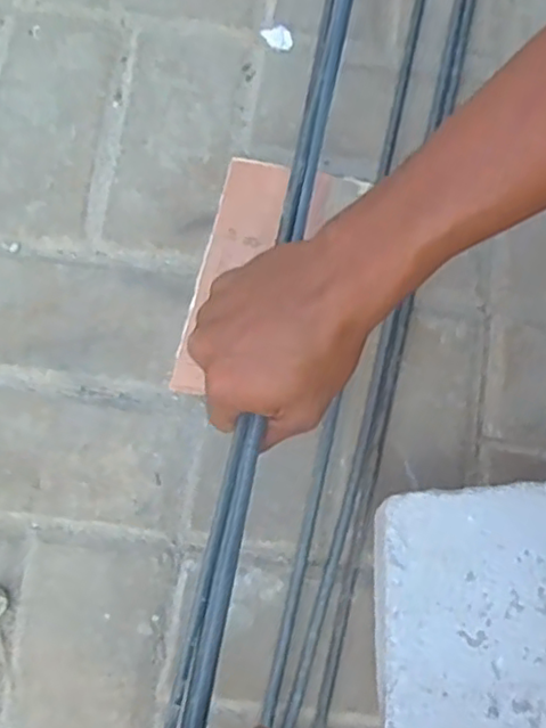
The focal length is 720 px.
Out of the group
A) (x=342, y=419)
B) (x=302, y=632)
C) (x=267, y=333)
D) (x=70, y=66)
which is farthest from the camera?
(x=70, y=66)

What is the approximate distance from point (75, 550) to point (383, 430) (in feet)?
0.802

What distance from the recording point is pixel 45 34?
65.8cm

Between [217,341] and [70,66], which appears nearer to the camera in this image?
[217,341]

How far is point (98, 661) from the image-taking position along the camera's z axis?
499mm

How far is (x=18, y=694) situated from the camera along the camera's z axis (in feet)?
1.617

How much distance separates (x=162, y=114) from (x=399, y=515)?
394mm

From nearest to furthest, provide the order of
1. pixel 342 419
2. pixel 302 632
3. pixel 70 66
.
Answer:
1. pixel 302 632
2. pixel 342 419
3. pixel 70 66

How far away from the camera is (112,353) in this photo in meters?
0.567

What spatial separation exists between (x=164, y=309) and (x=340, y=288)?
248mm

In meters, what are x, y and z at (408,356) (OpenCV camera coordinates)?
(0.106, -0.003, 0.552)

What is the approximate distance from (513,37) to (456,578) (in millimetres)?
474

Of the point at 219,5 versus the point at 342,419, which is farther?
the point at 219,5

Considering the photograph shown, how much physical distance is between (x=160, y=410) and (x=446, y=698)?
0.952 feet

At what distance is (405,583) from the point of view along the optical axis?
17.06 inches

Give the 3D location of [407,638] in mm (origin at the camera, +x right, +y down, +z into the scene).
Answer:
(84, 172, 424)

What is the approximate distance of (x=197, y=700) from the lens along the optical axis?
0.342 m

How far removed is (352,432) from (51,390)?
233 mm

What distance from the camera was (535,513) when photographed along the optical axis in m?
0.442

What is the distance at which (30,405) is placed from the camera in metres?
0.558

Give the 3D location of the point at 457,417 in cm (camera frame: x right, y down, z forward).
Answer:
(14.3, 4.4, 54.3)

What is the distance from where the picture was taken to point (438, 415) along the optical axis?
54.2cm

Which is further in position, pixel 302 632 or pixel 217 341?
pixel 302 632
